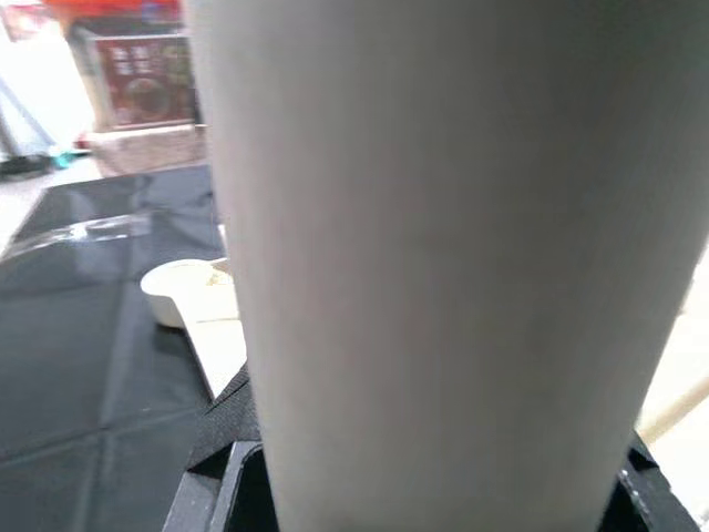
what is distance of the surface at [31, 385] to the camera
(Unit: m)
0.313
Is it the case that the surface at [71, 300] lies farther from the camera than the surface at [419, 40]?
yes
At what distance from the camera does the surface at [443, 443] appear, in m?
0.050
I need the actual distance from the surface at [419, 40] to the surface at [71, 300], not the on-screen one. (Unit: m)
0.460
